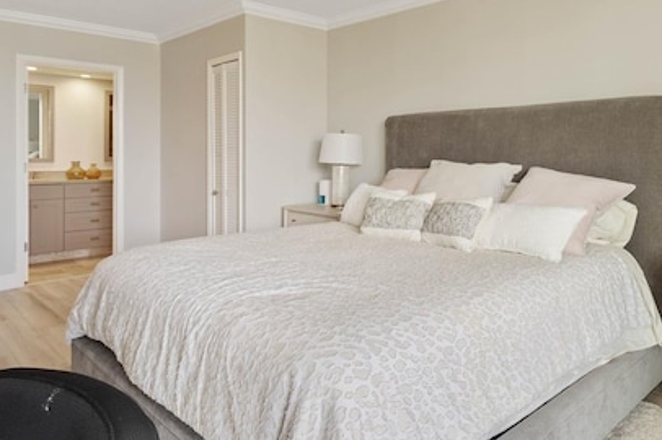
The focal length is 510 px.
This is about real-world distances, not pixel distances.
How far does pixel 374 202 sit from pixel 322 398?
190 cm

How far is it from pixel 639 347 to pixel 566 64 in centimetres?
167

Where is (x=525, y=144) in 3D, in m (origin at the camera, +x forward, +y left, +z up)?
(2.97, -1.20, 0.46)

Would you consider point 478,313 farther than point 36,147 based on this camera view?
No

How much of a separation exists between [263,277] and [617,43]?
7.66ft

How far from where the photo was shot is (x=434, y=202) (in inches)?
111

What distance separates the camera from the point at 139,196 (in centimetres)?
532

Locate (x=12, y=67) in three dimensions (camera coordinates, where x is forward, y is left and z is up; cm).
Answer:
(469, 276, 135)

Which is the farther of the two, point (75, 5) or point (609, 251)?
point (75, 5)

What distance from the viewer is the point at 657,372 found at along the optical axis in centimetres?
234

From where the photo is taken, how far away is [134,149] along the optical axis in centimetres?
526

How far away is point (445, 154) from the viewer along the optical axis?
344cm

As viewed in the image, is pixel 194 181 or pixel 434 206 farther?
pixel 194 181

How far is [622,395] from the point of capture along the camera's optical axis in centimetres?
204

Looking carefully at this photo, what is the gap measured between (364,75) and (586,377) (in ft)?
9.92

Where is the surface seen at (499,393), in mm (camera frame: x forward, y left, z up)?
(1481, -498, -504)

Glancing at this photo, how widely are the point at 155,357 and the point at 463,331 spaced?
102 centimetres

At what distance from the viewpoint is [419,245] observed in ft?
8.51

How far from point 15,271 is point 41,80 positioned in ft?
8.75

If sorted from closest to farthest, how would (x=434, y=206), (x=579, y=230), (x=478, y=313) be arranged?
(x=478, y=313) < (x=579, y=230) < (x=434, y=206)

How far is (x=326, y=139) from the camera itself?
4137mm

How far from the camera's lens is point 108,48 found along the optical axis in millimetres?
5066

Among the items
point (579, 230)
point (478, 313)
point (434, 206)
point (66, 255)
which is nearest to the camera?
point (478, 313)
